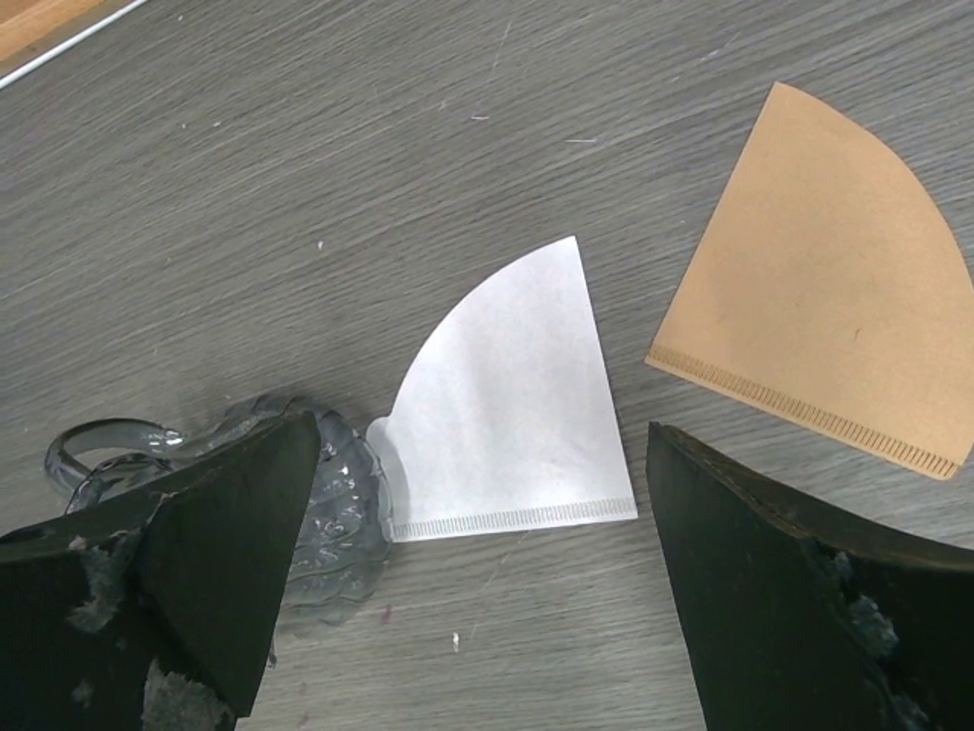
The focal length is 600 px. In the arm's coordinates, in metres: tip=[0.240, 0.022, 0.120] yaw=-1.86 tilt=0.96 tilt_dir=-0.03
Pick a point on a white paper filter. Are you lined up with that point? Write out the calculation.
White paper filter: pixel (498, 440)
Spot straight below the gripper: (566, 418)
Error right in the image: about -0.030 m
Error up in the image: about -0.011 m
Image right, in the arm's axes = (cos(yaw), sin(yaw)) = (cos(-1.86), sin(-1.86)) = (-0.285, -0.958)
Image up, in the arm's axes = (-sin(yaw), cos(yaw)) = (0.958, -0.285)
Move = error right * image right + error up * image up = -0.030 * (-0.285, -0.958) + (-0.011) * (0.958, -0.285) = (-0.002, 0.032) m
Target = tip + move = (0.240, 0.022) + (-0.002, 0.032) = (0.238, 0.054) m
Distance to move = sqrt((-0.002)^2 + 0.032^2) = 0.032 m
Lined up (within 0.02 m)? 0.032 >= 0.02, so no
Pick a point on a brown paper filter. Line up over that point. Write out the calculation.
Brown paper filter: pixel (824, 305)
Spot straight below the gripper: (566, 418)
Error right in the image: about 0.097 m
Error up in the image: about 0.045 m
Image right, in the arm's axes = (cos(yaw), sin(yaw)) = (cos(-1.86), sin(-1.86)) = (-0.285, -0.958)
Image up, in the arm's axes = (-sin(yaw), cos(yaw)) = (0.958, -0.285)
Move = error right * image right + error up * image up = 0.097 * (-0.285, -0.958) + 0.045 * (0.958, -0.285) = (0.015, -0.106) m
Target = tip + move = (0.240, 0.022) + (0.015, -0.106) = (0.255, -0.084) m
Distance to move = sqrt(0.015^2 + (-0.106)^2) = 0.107 m
Lined up already (within 0.02 m)? 0.107 >= 0.02, so no
